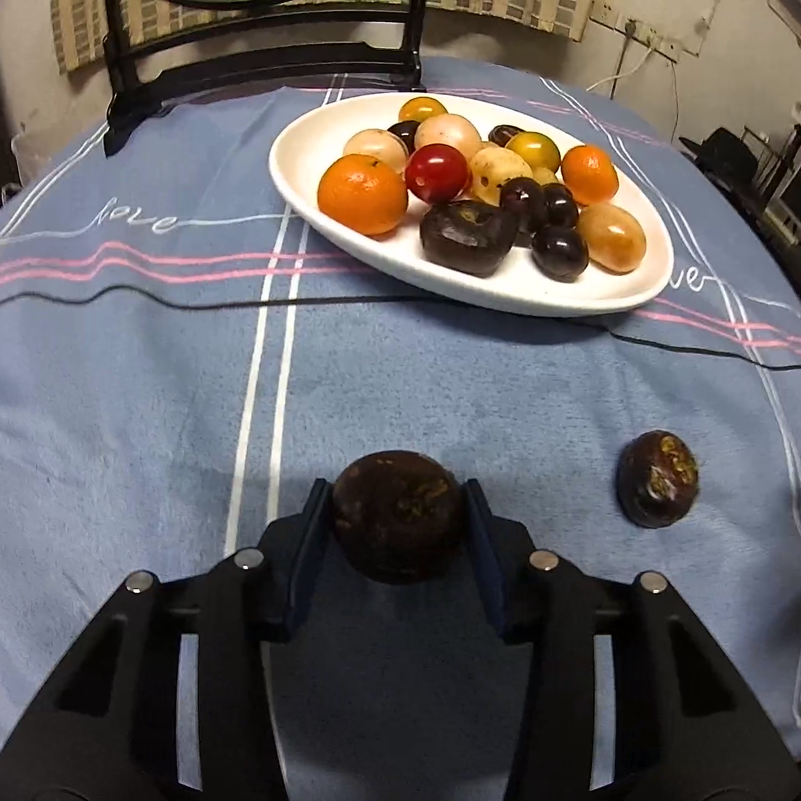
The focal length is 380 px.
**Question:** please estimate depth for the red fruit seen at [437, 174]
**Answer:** 15.6 centimetres

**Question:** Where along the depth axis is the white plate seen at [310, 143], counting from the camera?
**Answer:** 20.7 centimetres

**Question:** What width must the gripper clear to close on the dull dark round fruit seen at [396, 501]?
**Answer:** 3.9 centimetres

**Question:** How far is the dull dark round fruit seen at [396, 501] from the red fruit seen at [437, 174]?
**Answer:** 14.4 centimetres

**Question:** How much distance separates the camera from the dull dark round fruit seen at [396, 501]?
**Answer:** 10.5 centimetres

